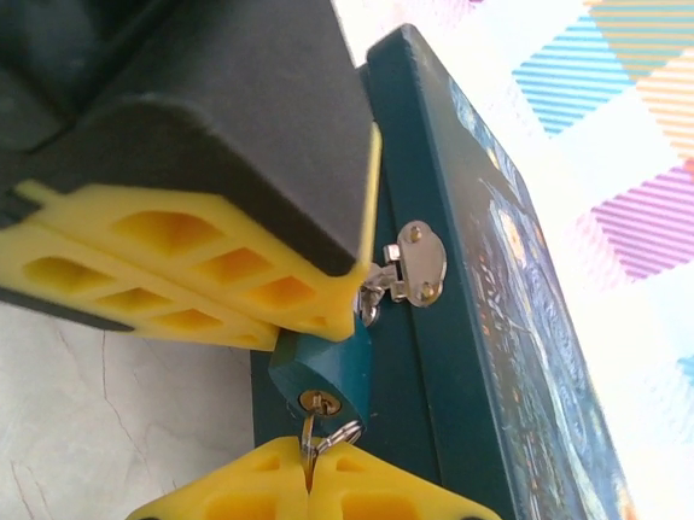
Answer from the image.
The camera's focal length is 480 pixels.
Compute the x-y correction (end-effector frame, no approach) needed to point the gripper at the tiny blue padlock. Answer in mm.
Getting the TCP in line with the tiny blue padlock takes 0 mm to the right and 21 mm up.

